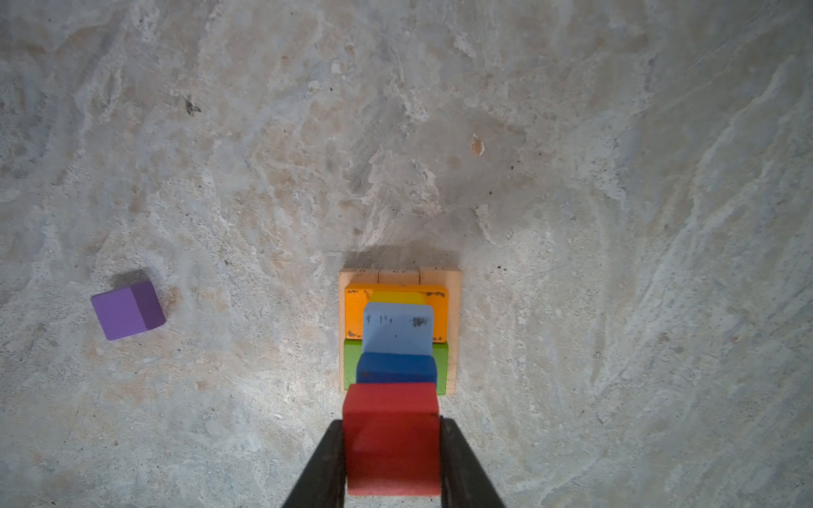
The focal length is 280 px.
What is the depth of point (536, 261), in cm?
18.0
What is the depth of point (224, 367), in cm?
20.3
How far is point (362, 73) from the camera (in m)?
0.17
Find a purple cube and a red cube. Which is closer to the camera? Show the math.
Purple cube: pixel (128, 307), depth ≈ 18.3 cm
Red cube: pixel (391, 415), depth ≈ 8.9 cm
Depths: 8.9 < 18.3
Closer to the camera: red cube
